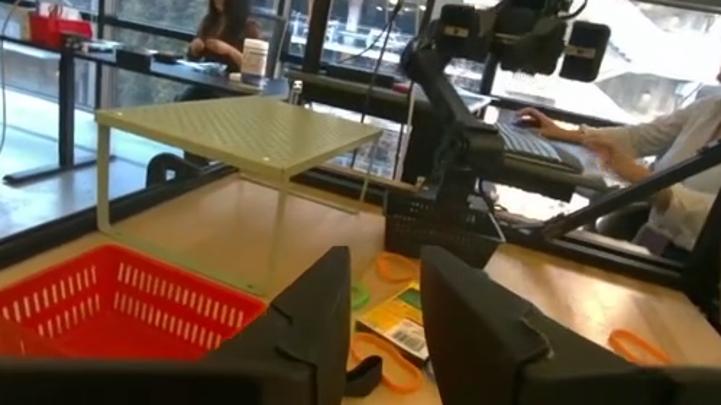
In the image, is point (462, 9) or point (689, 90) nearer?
point (462, 9)

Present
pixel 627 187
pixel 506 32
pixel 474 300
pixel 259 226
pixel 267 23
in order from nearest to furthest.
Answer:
pixel 474 300 < pixel 506 32 < pixel 259 226 < pixel 627 187 < pixel 267 23

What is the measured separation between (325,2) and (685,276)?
94.0 cm

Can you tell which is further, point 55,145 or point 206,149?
point 55,145

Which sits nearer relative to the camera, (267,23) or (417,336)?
(417,336)

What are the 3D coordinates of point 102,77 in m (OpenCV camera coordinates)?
(-1.885, -0.912, 3.287)

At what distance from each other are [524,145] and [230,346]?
1107 mm

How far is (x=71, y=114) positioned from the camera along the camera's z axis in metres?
2.65

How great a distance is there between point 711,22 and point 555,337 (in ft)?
11.37

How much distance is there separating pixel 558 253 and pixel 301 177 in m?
0.43

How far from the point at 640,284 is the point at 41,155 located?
3.22m

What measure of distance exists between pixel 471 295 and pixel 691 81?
11.253 ft

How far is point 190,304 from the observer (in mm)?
346

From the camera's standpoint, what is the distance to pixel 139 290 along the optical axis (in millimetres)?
364

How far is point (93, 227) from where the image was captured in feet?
1.64

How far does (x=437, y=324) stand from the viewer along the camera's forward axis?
0.09 m

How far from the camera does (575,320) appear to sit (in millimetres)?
548

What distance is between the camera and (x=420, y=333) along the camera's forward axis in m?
0.43

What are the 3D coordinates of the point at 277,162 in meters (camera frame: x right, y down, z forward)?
(-0.075, -0.036, 0.416)

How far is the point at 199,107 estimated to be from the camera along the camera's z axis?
56.6cm

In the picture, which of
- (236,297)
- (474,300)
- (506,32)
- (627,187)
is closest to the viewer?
(474,300)

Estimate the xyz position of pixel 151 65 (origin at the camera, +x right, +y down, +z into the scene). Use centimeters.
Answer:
(-95.3, -62.2, 206.3)

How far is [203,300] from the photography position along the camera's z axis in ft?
1.12
